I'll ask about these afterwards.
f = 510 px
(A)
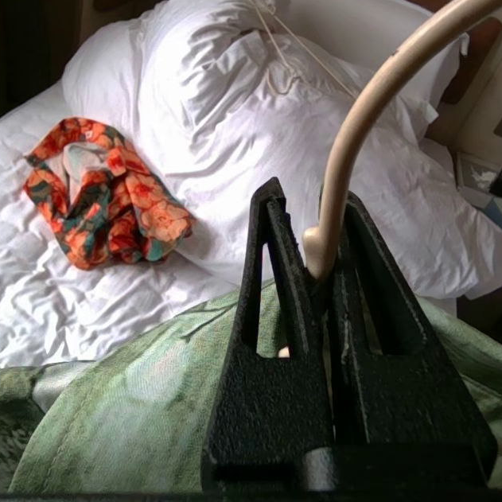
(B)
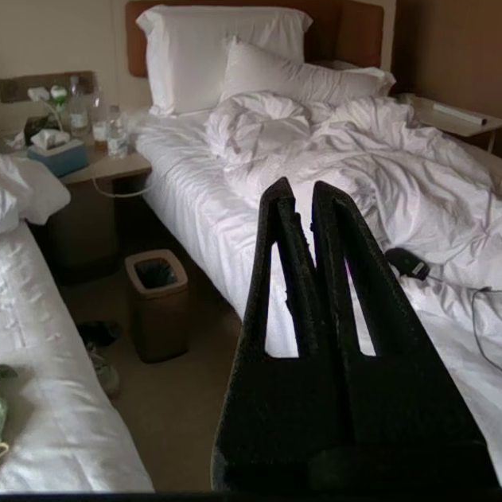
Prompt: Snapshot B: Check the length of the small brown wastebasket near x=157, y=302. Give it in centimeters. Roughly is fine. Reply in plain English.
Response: Best guess, 39cm.

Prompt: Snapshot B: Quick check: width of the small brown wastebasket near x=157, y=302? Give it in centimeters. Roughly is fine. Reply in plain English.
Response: roughly 19cm

